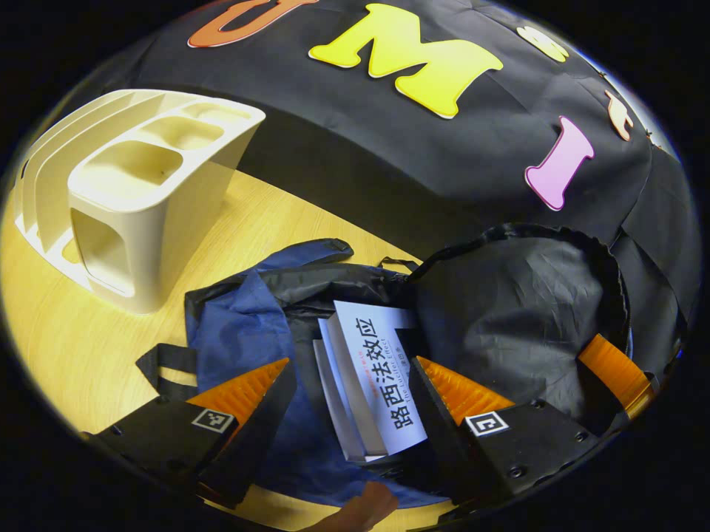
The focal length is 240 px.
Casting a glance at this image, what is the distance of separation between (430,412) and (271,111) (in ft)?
1.734

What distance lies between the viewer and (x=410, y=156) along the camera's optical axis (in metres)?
0.381

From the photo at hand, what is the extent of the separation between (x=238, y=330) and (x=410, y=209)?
0.426 metres

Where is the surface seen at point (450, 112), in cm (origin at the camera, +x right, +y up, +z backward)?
(17.7, 33.1, -32.4)

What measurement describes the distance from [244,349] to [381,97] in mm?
496

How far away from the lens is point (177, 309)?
0.176m

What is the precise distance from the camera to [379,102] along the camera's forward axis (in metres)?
0.341

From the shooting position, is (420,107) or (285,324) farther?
(420,107)

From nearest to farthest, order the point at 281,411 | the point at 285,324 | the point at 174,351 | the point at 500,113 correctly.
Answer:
the point at 281,411 < the point at 174,351 < the point at 285,324 < the point at 500,113

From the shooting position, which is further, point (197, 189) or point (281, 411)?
point (197, 189)

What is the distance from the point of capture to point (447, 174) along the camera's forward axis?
399 mm

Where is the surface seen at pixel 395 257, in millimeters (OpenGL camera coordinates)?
(92, 22, -526)

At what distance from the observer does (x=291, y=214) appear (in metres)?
0.417

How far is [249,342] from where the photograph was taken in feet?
0.571

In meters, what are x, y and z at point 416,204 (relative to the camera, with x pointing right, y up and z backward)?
(0.130, 0.149, -0.469)

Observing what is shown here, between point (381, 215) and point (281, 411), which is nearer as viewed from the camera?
point (281, 411)

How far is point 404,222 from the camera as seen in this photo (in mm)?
509

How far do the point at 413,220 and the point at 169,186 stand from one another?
0.472 meters

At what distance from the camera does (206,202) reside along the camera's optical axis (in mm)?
198

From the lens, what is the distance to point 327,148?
39.7 cm

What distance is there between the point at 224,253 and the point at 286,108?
33.7 cm

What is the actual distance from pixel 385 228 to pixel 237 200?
0.325 m

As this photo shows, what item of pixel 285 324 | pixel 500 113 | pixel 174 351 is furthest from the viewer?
pixel 500 113
